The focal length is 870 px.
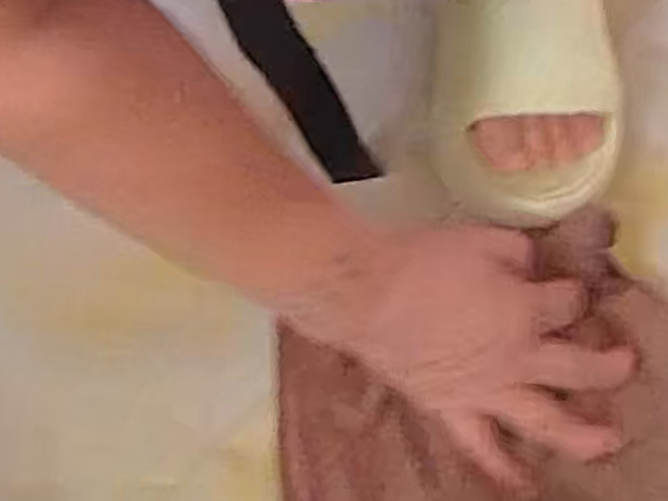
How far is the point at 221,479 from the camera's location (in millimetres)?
449

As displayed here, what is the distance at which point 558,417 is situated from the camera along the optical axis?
433mm

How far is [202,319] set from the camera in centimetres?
47.6

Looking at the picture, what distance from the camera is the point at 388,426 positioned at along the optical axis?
1.425 ft

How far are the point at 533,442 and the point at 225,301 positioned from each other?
0.572 ft

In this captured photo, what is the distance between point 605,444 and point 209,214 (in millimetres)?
232

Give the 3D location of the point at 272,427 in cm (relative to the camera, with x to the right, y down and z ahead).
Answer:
(-3.2, 9.0, 45.6)

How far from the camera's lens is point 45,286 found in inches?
18.78

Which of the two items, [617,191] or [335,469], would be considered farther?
[617,191]

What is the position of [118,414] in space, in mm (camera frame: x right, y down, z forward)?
(-111, 84, 460)

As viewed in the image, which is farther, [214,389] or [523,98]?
[523,98]

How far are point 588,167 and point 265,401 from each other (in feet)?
0.721

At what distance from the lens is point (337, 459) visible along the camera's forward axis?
0.439m

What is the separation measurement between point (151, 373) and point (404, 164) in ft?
0.610

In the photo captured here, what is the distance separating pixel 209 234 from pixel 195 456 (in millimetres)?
158

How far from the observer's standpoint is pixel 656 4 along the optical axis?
57.6 cm

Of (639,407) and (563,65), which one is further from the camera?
(563,65)

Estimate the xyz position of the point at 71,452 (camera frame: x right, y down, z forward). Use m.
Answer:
(-0.132, 0.101, 0.451)

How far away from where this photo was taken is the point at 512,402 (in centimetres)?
43.2

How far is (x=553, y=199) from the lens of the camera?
0.477 meters

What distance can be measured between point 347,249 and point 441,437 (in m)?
0.109
